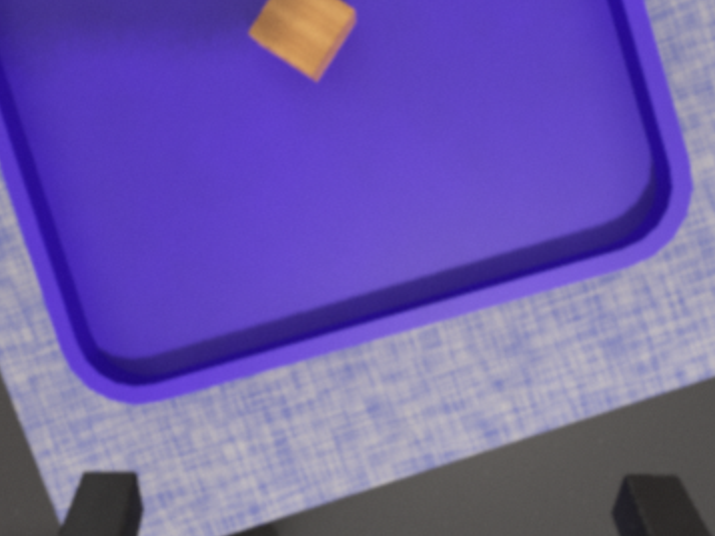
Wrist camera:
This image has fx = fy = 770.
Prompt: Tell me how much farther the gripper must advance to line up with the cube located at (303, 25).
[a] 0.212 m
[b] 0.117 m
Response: a

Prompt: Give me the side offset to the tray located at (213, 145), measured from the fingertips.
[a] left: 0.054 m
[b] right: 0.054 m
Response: a

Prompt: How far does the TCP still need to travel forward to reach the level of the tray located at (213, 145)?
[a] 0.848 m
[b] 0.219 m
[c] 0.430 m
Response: b

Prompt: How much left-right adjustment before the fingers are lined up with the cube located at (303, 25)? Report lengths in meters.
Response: left: 0.015 m

